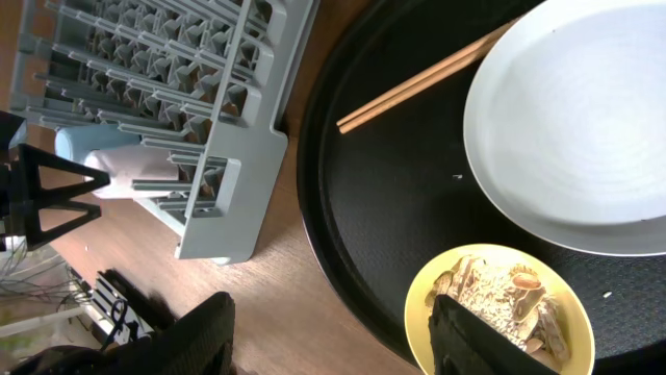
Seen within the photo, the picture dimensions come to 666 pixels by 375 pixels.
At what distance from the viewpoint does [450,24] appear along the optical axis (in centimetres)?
29.4

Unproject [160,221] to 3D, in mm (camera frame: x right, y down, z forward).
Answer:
(-253, 52, 504)

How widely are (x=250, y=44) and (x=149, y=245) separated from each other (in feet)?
1.19

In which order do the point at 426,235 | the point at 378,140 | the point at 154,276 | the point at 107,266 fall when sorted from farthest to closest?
1. the point at 107,266
2. the point at 154,276
3. the point at 378,140
4. the point at 426,235

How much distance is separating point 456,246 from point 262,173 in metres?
0.21

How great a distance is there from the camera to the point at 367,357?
1.087ft

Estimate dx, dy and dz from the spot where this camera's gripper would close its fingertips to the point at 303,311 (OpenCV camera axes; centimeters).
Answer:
(-2.9, 10.3, 27.7)

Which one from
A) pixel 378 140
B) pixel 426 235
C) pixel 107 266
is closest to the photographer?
pixel 426 235

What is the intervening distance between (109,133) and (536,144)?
1.625ft

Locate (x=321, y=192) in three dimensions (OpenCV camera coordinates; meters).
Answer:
(-0.009, 0.006, 0.358)

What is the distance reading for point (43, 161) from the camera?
0.32 metres

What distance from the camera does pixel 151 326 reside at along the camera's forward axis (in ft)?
1.55

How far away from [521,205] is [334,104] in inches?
7.81

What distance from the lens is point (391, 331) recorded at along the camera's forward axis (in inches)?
12.12

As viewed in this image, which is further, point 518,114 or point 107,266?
point 107,266

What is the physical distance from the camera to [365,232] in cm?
33.2

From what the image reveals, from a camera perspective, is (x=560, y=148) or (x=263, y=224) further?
(x=263, y=224)

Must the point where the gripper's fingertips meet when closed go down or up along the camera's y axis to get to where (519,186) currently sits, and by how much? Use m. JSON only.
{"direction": "up", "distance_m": 0.034}

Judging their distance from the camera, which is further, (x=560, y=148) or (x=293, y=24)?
(x=293, y=24)

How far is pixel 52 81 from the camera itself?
0.55 meters

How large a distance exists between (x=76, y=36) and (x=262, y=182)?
0.47 meters

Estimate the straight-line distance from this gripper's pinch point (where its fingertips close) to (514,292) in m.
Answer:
0.22

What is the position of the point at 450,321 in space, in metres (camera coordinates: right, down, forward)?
(0.028, 0.032, 0.079)

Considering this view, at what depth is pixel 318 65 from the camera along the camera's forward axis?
0.37 meters

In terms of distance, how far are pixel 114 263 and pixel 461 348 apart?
2.093 feet

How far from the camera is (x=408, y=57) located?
0.31 metres

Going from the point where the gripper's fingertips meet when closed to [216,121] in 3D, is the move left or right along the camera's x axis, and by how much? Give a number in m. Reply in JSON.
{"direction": "left", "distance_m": 0.101}
